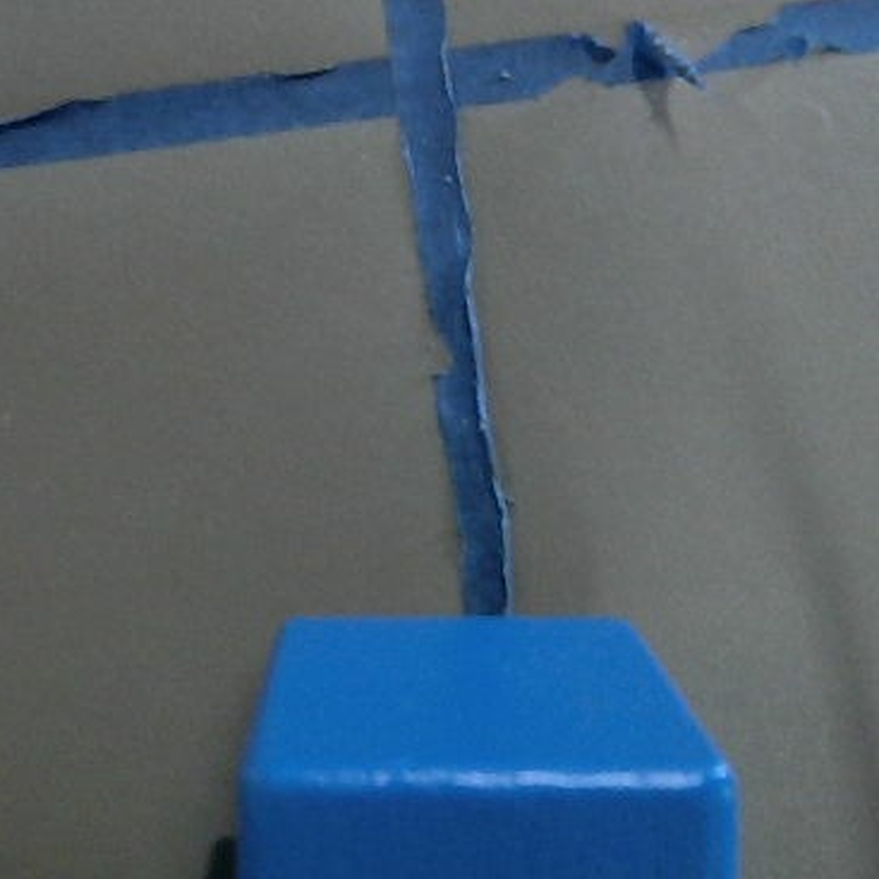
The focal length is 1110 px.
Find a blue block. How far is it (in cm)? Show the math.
Location: (422, 748)
Edges: (250, 748), (714, 748)
Size in the image = 714 − 250 = 464 px
Physical size ≈ 5.3 cm
Distance = focal length × physical size ÷ size in the image = 1110 × 5.3 ÷ 464 = 12.7 cm
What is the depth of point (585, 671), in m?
0.147
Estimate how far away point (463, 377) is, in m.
0.179
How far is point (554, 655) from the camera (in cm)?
15.3
